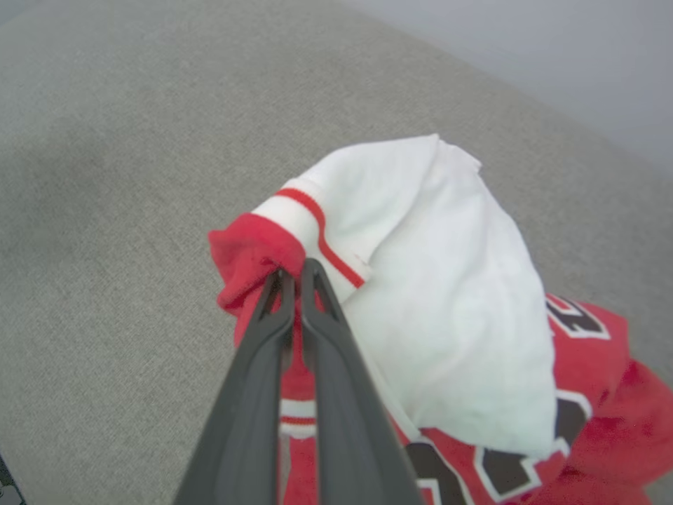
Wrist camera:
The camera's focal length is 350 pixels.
Roughly how far is point (105, 243) from point (545, 218) in the actual scene? Answer in a sentence.
Answer:
The distance from point (105, 243) to point (545, 218) is 12.6 in.
Roughly how far is point (148, 90) from point (409, 48) in the actual scene? Answer in a sentence.
Answer:
The distance from point (148, 90) to point (409, 48) is 10.3 in.
Roughly how far is point (184, 17) from point (18, 167) in the actual scene? Answer in a sentence.
Answer:
The distance from point (184, 17) to point (18, 167) is 9.2 in.
What's the distance to point (148, 90) from the camera position? Answer in a sentence.
Answer:
Seen from the camera, point (148, 90) lies at a depth of 11.6 in.
From the camera, how far is point (545, 218)? Answer in a sentence.
Answer:
Point (545, 218) is at a depth of 10.4 in.
